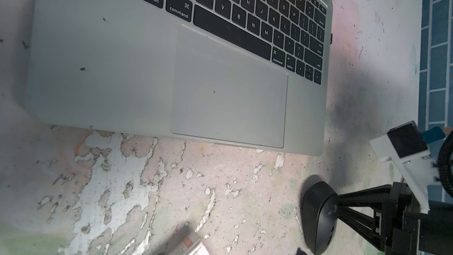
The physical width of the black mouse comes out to 1.9 in.
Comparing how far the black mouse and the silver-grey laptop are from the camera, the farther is the black mouse.
